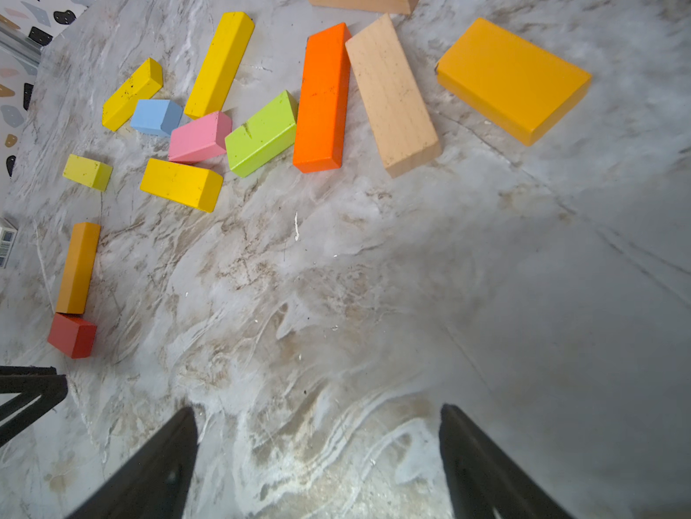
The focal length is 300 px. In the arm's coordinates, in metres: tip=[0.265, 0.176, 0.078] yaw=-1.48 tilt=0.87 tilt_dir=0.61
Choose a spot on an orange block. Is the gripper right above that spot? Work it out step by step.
Orange block: at (321, 117)
Spot straight below the gripper: (385, 392)
Gap right in the picture ≈ -0.029 m
Gap up in the picture ≈ 0.148 m
Picture right, in the arm's axes = (cos(yaw), sin(yaw)) = (cos(-1.48), sin(-1.48)) = (0.091, -0.996)
Picture up, in the arm's axes = (-sin(yaw), cos(yaw)) = (0.996, 0.091)
Move = gap right * picture right + gap up * picture up = -0.029 * (0.091, -0.996) + 0.148 * (0.996, 0.091) = (0.145, 0.042) m
Goal = tip + move = (0.265, 0.176) + (0.145, 0.042) = (0.410, 0.218) m
Length of the move = sqrt(0.145^2 + 0.042^2) = 0.151 m
Lined up (within 0.02 m)? 0.151 >= 0.02, so no
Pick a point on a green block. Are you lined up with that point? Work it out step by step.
Green block: at (265, 135)
Spot straight below the gripper: (385, 392)
Gap right in the picture ≈ -0.072 m
Gap up in the picture ≈ 0.150 m
Picture right, in the arm's axes = (cos(yaw), sin(yaw)) = (cos(-1.48), sin(-1.48)) = (0.091, -0.996)
Picture up, in the arm's axes = (-sin(yaw), cos(yaw)) = (0.996, 0.091)
Move = gap right * picture right + gap up * picture up = -0.072 * (0.091, -0.996) + 0.150 * (0.996, 0.091) = (0.143, 0.085) m
Goal = tip + move = (0.265, 0.176) + (0.143, 0.085) = (0.408, 0.261) m
Length of the move = sqrt(0.143^2 + 0.085^2) = 0.166 m
Lined up (within 0.02 m)? 0.166 >= 0.02, so no
